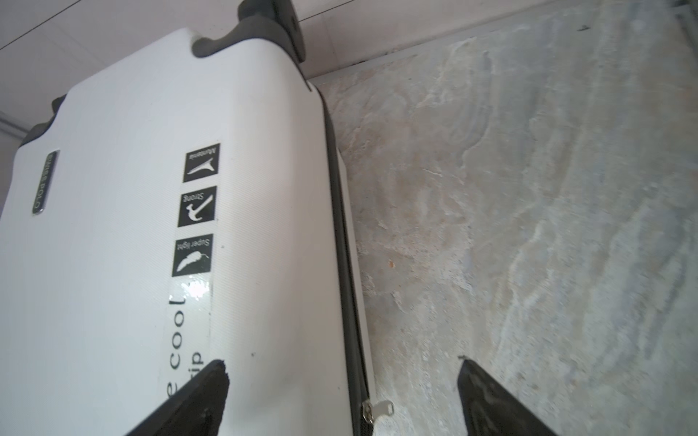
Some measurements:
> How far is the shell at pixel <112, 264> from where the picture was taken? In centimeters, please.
16.2cm
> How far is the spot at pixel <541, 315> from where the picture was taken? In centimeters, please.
25.4cm
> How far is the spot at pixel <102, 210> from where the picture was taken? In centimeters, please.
17.8cm
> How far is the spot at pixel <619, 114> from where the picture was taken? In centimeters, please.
27.4cm
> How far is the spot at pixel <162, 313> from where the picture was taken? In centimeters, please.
14.0cm
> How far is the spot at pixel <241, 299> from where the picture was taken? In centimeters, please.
13.1cm
